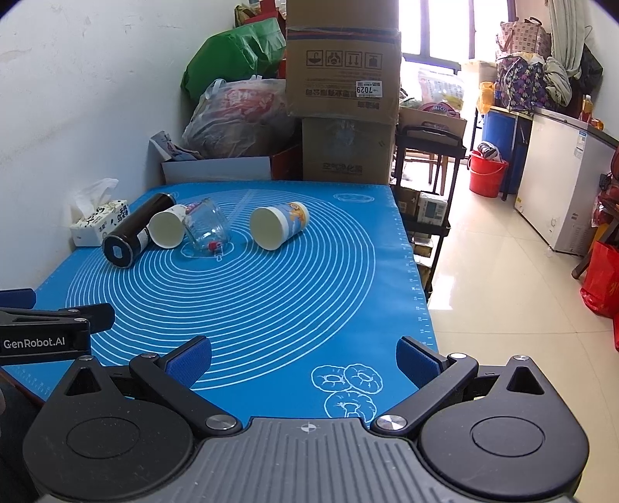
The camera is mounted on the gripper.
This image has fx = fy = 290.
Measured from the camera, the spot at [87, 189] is 0.48 m away.
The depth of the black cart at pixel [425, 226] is 0.83 m.
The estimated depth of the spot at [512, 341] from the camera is 0.86 m.
